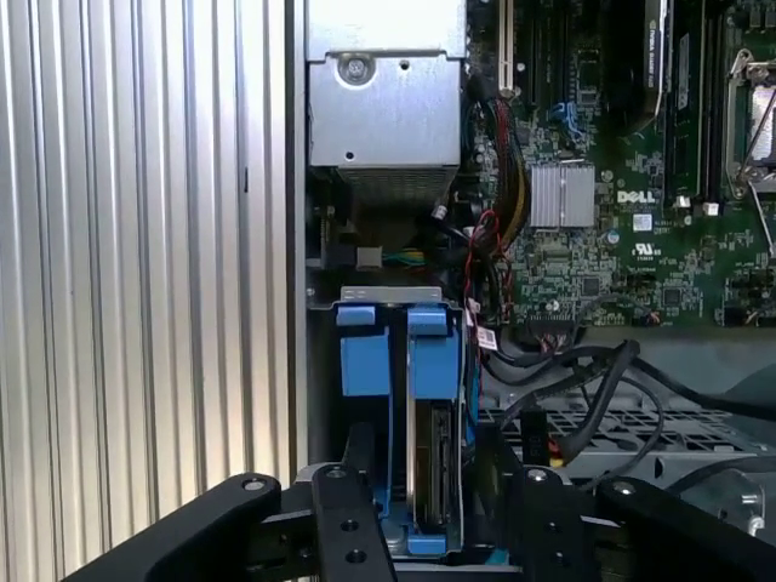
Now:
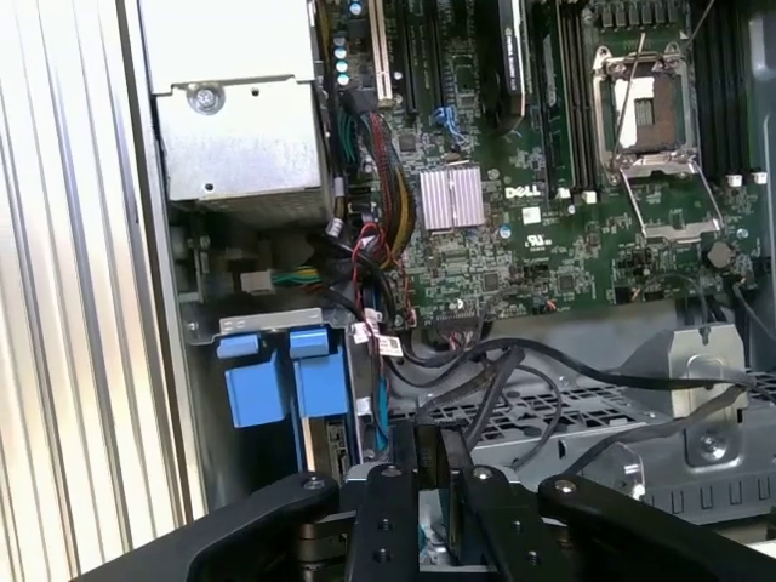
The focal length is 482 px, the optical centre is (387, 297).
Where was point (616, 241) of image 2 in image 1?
[733, 259]
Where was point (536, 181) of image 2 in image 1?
[652, 187]
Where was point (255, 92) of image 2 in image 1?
[404, 66]
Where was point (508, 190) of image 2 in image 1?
[621, 194]
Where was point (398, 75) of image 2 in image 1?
[521, 67]
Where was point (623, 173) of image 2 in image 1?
[753, 187]
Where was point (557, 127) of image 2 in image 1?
[684, 132]
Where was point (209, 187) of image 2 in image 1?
[349, 155]
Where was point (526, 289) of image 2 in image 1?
[628, 298]
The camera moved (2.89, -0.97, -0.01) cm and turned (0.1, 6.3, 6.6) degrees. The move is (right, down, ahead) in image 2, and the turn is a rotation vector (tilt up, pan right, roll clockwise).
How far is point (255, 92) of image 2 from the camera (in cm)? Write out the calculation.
Match in image 1: (404, 66)
Lens distortion: small
With the camera's turn undone = (404, 66) rotated by (-0.1, -6.3, -6.6) degrees = (324, 68)
Parallax in x = 324 - 255 = 69 px
Pixels from centre = 324 - 387 = -63 px
Depth = (focal length * move right - pixels from centre * move ahead) / parallax = (482 * 2.89 - (-63) * (-0.01)) / 69 = (1392.98 - 0.63) / 69 = 1392.35 / 69 = 20.2 cm
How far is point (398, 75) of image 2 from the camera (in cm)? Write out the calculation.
Match in image 1: (521, 67)
Lens distortion: small
With the camera's turn undone = (521, 67) rotated by (-0.1, -6.3, -6.6) degrees = (439, 62)
Parallax in x = 439 - 398 = 41 px
Pixels from centre = 439 - 387 = 52 px
Depth = (focal length * move right - pixels from centre * move ahead) / parallax = (482 * 2.89 - 52 * (-0.01)) / 41 = (1392.98 - (-0.52)) / 41 = 1393.5 / 41 = 34.0 cm
